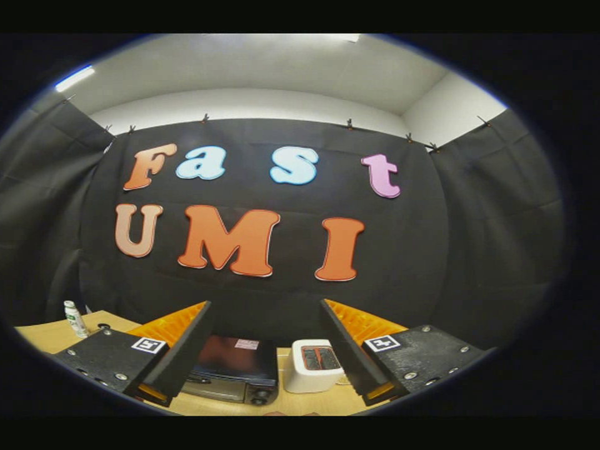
Relative to the camera, the black cloth wall at pixel <262, 294> sits at a depth of 712 mm.
The direct distance between the point at <317, 262> and the black cloth wall at pixel <262, 294> works out to 246 mm.
In this image, the depth of the white two-slot toaster at pixel <314, 365> is roughly 390 mm.
The vector from the point at <180, 154> to the white two-slot toaster at pixel <314, 365> has a length of 1057 mm.
From the viewpoint of this photo, the point at <180, 134> is 806 mm away.
